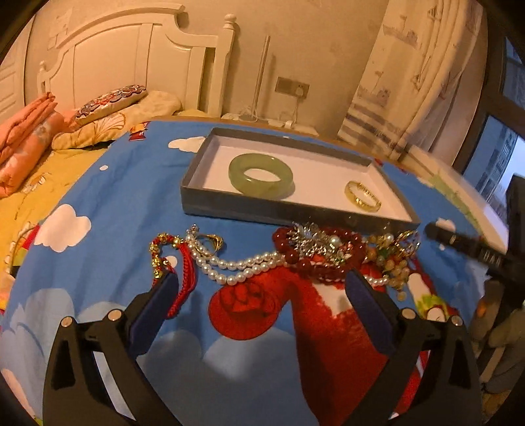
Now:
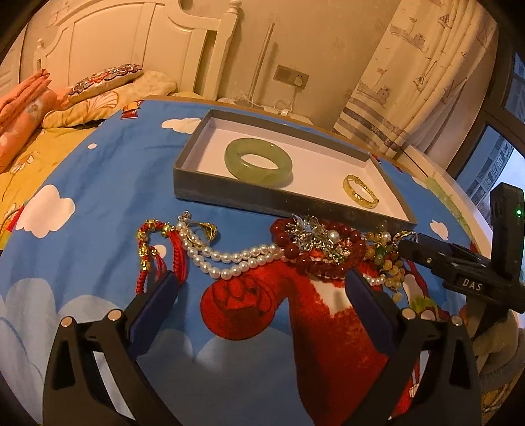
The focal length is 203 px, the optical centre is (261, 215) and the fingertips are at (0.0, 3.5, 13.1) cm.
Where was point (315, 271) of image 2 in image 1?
[316, 274]
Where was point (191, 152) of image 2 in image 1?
[196, 170]
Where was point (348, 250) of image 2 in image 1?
[349, 254]
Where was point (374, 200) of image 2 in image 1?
[377, 204]
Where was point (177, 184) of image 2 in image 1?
[184, 201]
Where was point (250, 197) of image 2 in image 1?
[254, 209]
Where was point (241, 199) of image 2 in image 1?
[246, 212]
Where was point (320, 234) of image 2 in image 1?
[320, 240]
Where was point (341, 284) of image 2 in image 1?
[342, 286]
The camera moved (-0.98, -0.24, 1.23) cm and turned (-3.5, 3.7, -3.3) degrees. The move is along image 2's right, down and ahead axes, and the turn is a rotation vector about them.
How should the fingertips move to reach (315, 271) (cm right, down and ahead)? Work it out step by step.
Match in image 1: (316, 274)
Lens distortion: small
Without the rotation = (316, 274) rotated by (3.5, -3.7, 3.3) degrees = (298, 263)
Shift in x = 298 - 315 = -17 px
Pixels from centre = 298 - 261 = 37 px
Depth = (focal length * move right - pixels from centre * move ahead) / shift = (203 * (-0.98) - 37 * 1.23) / (-17) = (-198.94 - 45.51) / (-17) = -244.45 / (-17) = 14.4 cm
Right of the camera ~ 4.0 cm
Down from the camera ~ 4.2 cm
From the fingertips = (right, down, depth) - fingertips = (4.0, 4.2, 14.4) - (0.0, 3.5, 13.1) = (4.0, 0.7, 1.3) cm
If I closed now, would that point be between the fingertips? maybe
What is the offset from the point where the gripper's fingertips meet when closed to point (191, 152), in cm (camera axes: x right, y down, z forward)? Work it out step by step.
Match in image 1: (196, 170)
Lens distortion: small
Without the rotation = (196, 170) rotated by (3.5, -3.7, 3.3) degrees = (183, 151)
Shift in x = 183 - 191 = -8 px, too small to triangulate
Depth by eye ~ 19.9 cm
Right of the camera ~ -7.5 cm
Down from the camera ~ -6.7 cm
From the fingertips = (right, down, depth) - fingertips = (-7.5, -6.7, 19.9) - (0.0, 3.5, 13.1) = (-7.5, -10.2, 6.8) cm
If I closed now, would that point be between the fingertips? no
